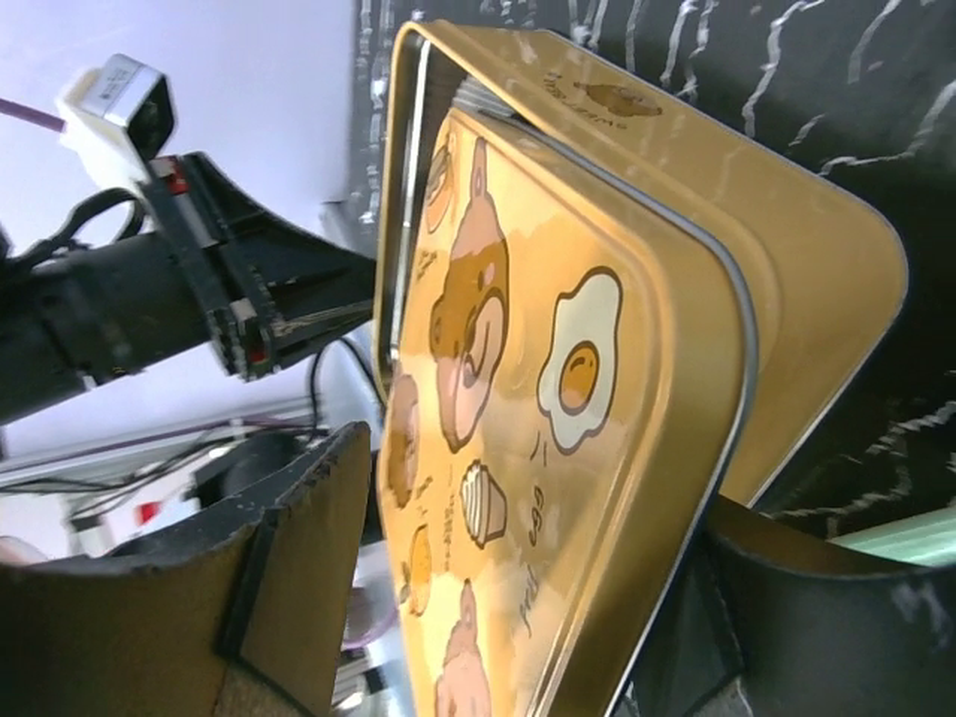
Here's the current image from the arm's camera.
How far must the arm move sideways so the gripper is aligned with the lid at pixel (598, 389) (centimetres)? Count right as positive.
2.0
